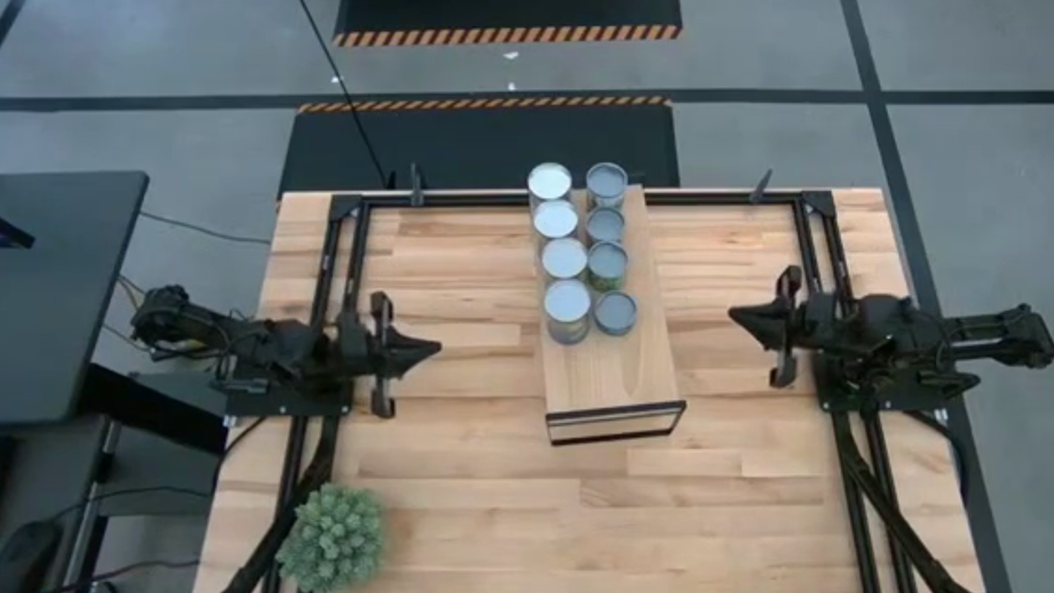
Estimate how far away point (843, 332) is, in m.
0.85
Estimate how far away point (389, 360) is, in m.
0.84
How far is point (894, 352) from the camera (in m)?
0.83
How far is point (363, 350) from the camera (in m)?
0.80
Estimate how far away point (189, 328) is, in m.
0.87
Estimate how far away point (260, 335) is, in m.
0.78
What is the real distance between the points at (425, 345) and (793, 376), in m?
0.52
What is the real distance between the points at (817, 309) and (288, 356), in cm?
69.6
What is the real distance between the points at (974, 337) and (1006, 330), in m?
0.05
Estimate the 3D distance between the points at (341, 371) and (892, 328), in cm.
74.8
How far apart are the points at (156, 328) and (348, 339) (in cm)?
35.7
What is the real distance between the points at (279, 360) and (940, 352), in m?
0.95
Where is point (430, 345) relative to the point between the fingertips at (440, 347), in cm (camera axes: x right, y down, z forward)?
-1.2, -0.3, -0.7
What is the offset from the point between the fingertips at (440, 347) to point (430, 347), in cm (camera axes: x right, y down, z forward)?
-1.2, -0.1, -0.8
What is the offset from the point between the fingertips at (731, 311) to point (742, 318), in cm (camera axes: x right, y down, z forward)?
1.4, 1.0, -0.9
